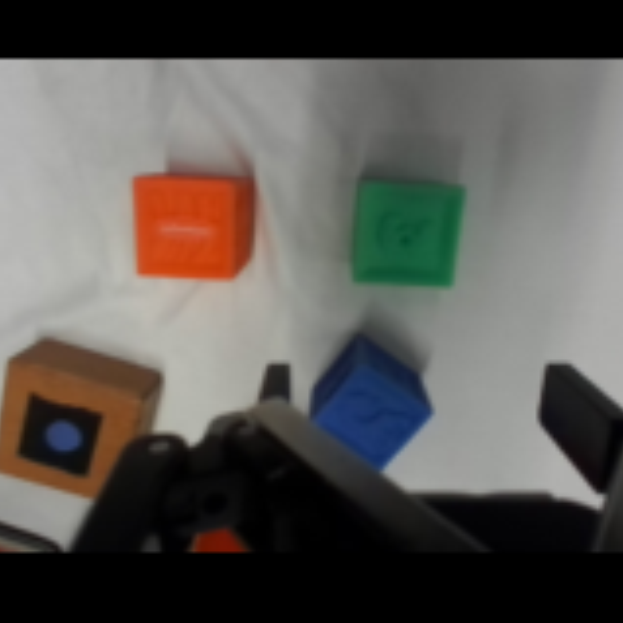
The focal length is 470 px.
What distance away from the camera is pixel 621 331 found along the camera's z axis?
314 mm

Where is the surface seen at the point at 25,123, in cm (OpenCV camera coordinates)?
(-17.7, -11.7, 29.8)

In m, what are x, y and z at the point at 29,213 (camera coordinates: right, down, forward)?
(-0.184, -0.064, 0.313)

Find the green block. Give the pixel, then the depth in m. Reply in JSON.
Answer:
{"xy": [405, 233], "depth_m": 0.257}

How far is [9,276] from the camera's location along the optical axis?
32.6cm

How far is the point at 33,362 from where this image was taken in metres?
0.310

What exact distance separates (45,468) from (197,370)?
0.388 feet

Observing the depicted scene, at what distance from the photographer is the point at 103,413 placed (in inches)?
12.18

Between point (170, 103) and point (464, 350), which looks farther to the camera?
point (464, 350)

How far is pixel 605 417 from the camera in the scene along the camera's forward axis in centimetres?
11.3

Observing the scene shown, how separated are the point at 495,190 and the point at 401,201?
3.14 inches

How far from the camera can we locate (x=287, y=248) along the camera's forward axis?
1.019 ft

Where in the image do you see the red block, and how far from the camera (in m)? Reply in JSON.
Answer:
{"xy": [193, 225], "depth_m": 0.259}

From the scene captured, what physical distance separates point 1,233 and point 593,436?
0.350 m

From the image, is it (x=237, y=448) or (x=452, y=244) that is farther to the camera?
(x=452, y=244)

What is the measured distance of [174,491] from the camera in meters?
0.100

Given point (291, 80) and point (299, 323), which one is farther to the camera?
point (299, 323)

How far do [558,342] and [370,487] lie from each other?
285 millimetres

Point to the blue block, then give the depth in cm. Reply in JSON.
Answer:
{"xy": [370, 401], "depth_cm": 28.3}

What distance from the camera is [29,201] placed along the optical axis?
1.021ft
